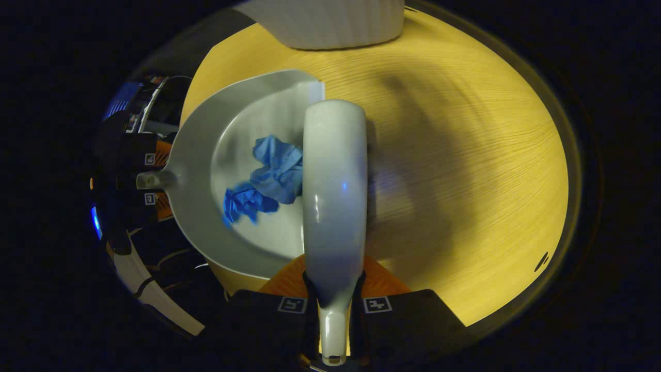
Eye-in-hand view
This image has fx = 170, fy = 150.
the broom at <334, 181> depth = 9.5 cm
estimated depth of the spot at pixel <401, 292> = 7.7 cm
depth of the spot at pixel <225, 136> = 16.9 cm
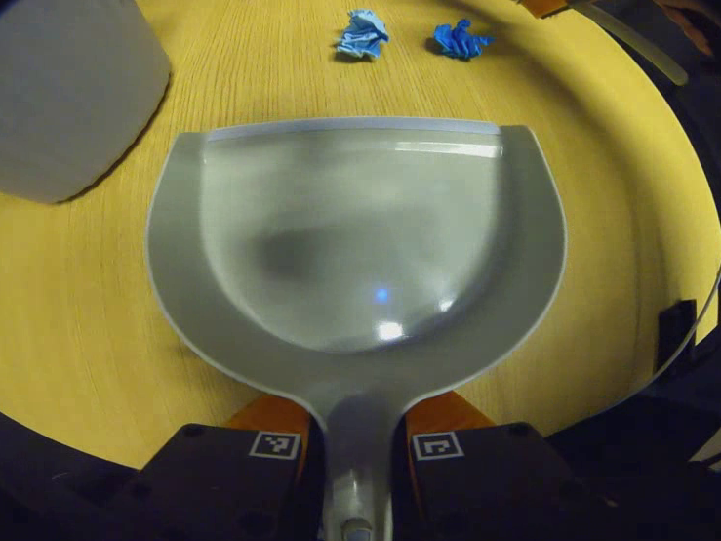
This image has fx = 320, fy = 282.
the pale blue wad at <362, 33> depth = 16.7 cm
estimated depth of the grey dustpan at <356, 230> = 15.5 cm
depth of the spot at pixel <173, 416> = 15.4 cm
